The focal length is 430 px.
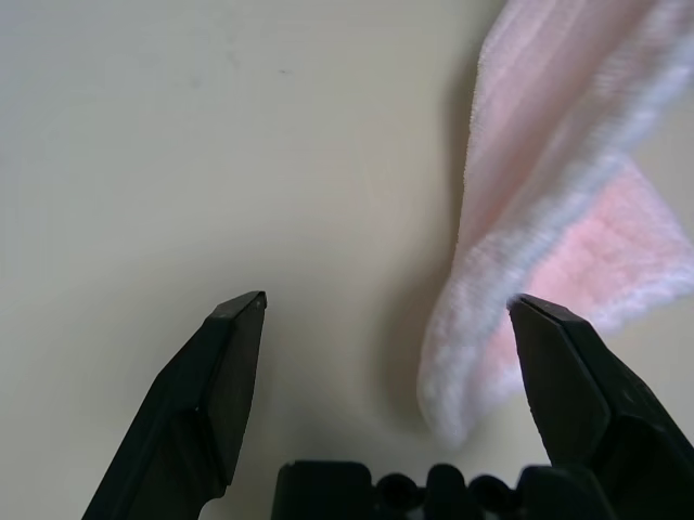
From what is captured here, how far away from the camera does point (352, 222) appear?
0.608 ft

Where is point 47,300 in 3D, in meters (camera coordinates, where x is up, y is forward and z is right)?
(-0.014, 0.162, -0.114)

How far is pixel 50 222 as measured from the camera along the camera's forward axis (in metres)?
0.18

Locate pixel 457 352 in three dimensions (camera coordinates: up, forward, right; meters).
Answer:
(-0.028, 0.135, 0.035)

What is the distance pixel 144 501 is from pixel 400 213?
0.486 ft

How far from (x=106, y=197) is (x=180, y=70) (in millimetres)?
81

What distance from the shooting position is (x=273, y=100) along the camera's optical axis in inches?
8.37

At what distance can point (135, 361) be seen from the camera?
15.4 centimetres

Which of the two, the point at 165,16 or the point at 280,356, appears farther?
the point at 165,16

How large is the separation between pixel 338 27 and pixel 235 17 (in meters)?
0.06

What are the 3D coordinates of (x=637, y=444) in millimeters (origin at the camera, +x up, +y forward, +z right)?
(-30, 71, 48)

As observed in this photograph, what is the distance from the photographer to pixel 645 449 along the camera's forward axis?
0.229 ft

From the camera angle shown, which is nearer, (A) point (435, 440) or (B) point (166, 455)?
(B) point (166, 455)

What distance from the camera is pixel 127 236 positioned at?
0.575ft

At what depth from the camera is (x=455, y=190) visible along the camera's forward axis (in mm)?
196

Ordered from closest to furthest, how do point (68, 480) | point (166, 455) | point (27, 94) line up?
1. point (166, 455)
2. point (68, 480)
3. point (27, 94)

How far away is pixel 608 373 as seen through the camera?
0.08 m

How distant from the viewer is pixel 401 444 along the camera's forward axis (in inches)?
5.82

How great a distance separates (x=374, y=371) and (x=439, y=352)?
3.1 centimetres

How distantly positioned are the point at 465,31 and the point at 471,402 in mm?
208

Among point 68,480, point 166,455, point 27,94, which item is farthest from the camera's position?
point 27,94

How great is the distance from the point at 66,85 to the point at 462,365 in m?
0.22
